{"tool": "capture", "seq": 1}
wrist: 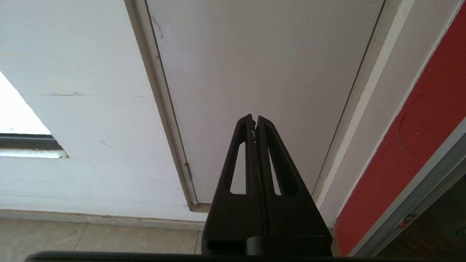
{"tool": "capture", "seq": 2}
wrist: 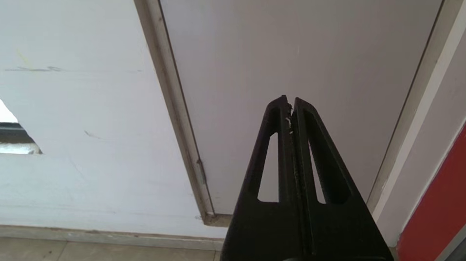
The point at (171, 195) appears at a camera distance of 99 cm.
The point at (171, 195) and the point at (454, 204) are 75 cm apart.
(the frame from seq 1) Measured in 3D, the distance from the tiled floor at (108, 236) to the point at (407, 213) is 127 cm.
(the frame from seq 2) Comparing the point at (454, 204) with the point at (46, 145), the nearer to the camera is the point at (454, 204).
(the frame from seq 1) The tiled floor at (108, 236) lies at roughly 118 cm from the camera.
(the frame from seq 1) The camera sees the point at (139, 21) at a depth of 53 cm.
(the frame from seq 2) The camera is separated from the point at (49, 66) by 68 cm.
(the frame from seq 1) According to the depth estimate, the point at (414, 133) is 55 cm from the camera.
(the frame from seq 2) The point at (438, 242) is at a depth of 73 cm.
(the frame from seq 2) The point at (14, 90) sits 75 cm from the camera.
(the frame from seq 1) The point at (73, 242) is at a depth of 117 cm.
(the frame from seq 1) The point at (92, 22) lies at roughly 51 cm from the camera.
